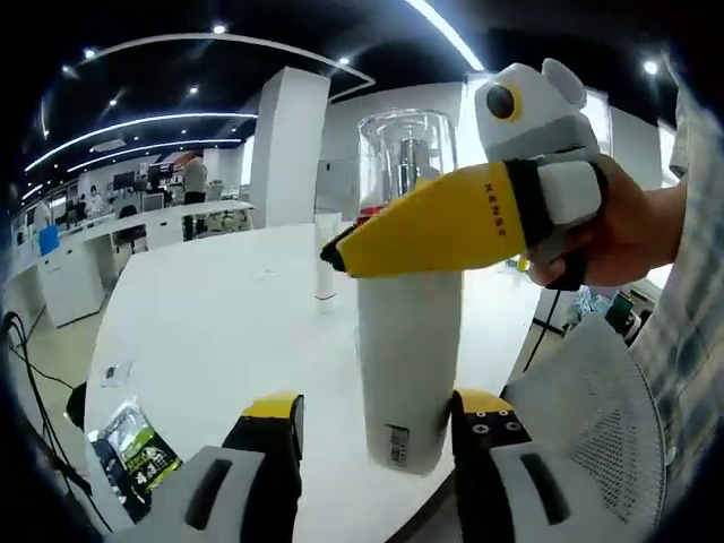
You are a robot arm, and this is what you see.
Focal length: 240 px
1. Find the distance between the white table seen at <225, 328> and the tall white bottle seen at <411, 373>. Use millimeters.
roughly 386 mm
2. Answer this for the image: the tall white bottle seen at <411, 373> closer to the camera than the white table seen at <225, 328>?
yes
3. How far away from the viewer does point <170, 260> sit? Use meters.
roughly 0.594 m
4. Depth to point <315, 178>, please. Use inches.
roughly 109.0 in
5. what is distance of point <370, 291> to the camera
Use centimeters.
roughly 7.8 cm
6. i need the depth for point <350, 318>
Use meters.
roughly 0.440 m
